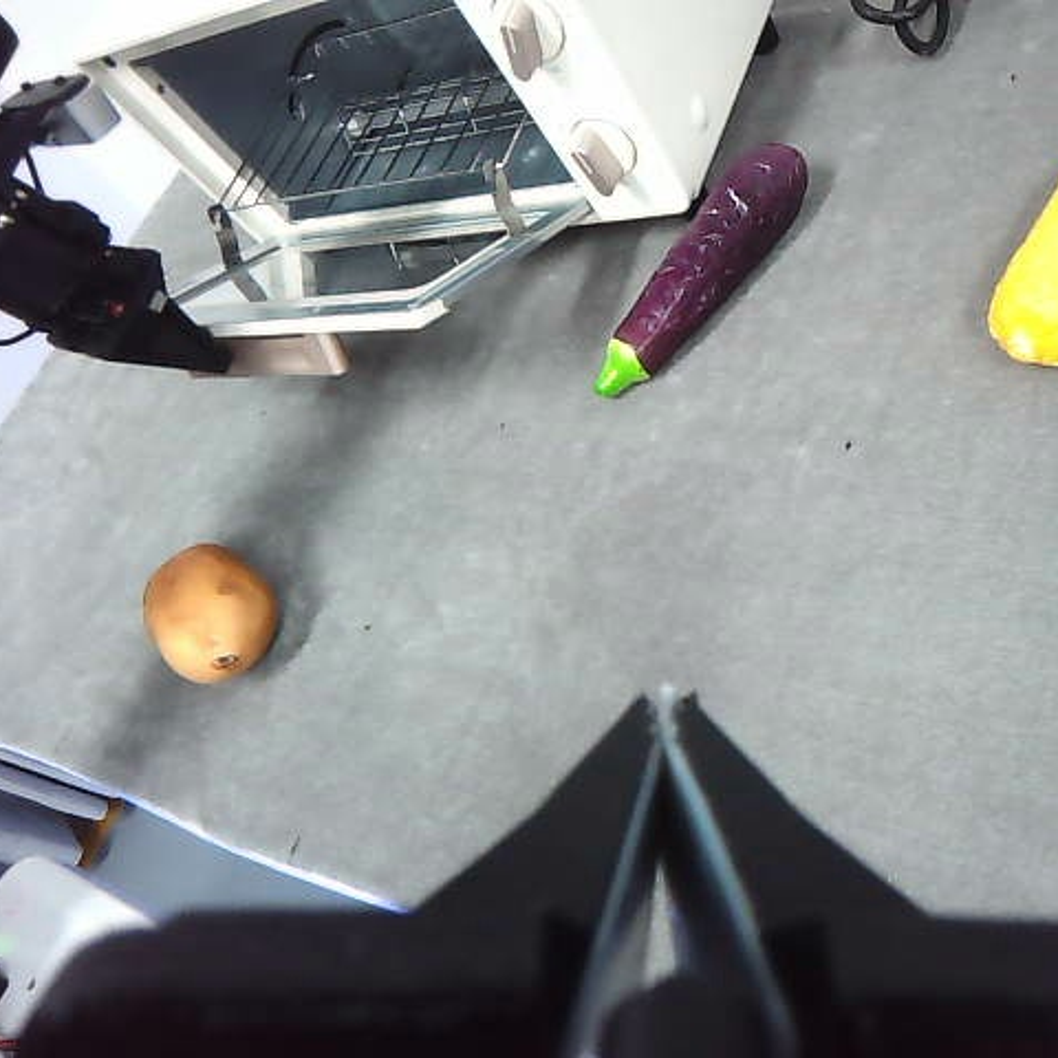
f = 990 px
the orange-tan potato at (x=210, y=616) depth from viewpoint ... 52 centimeters
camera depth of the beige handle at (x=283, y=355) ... 55 centimeters
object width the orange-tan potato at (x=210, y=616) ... 8 centimeters
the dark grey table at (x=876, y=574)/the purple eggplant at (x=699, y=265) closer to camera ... The dark grey table
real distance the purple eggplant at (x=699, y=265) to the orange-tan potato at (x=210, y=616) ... 32 centimeters
